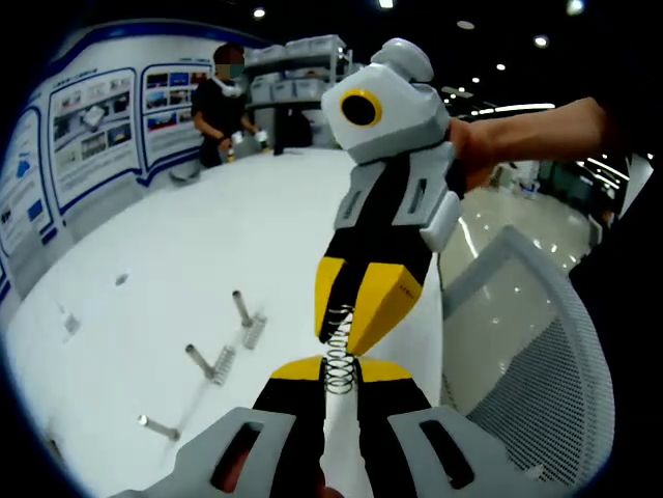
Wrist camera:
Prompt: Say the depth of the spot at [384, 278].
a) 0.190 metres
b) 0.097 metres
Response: b

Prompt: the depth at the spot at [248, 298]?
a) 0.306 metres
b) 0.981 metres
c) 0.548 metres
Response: a

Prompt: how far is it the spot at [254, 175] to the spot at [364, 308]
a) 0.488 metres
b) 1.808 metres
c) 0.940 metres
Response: c

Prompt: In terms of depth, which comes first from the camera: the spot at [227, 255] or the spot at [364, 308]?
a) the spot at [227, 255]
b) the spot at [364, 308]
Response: b

